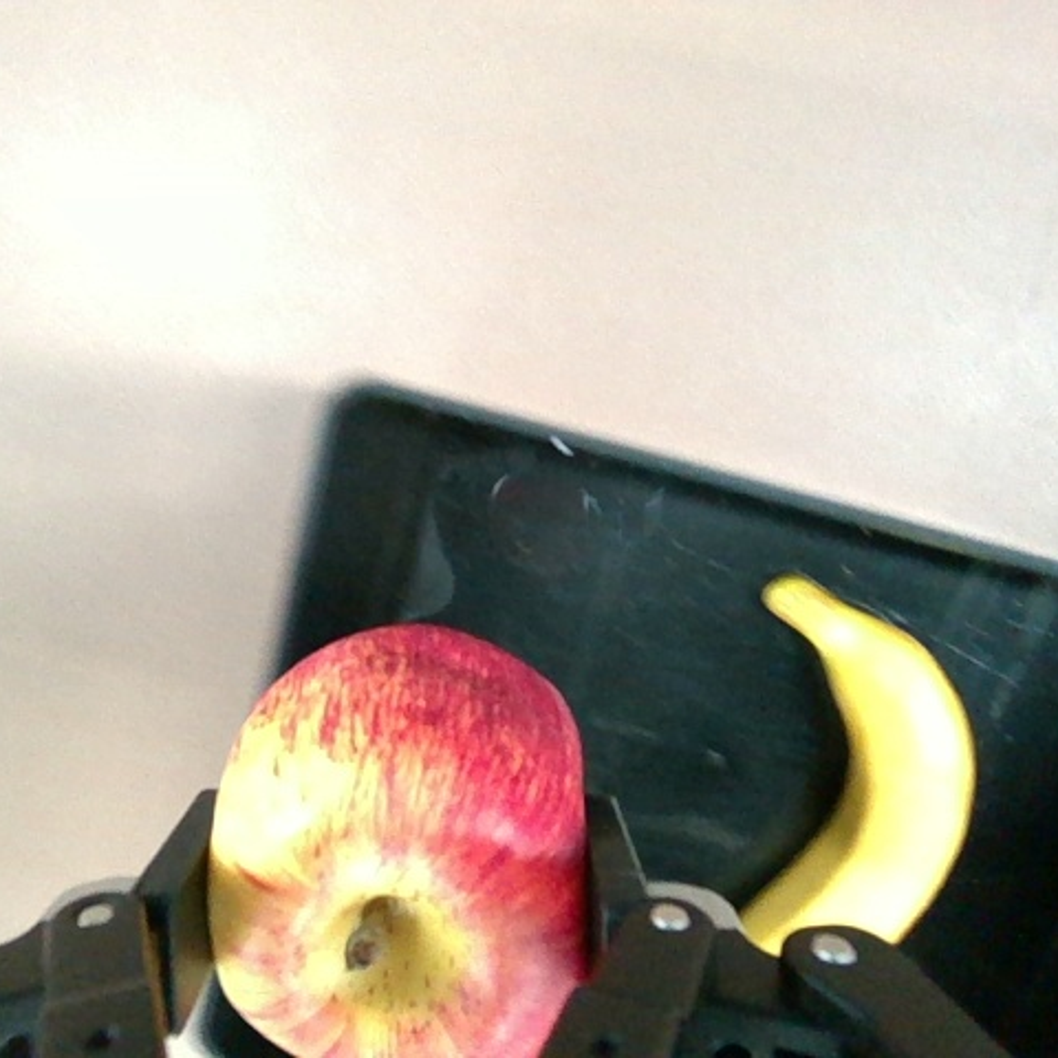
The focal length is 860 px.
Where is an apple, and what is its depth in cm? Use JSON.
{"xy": [395, 893], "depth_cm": 12.8}
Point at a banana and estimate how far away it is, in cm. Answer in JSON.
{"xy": [876, 865], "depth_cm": 30.2}
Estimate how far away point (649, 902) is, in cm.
12.0
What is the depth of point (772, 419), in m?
0.319
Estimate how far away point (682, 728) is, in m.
0.343
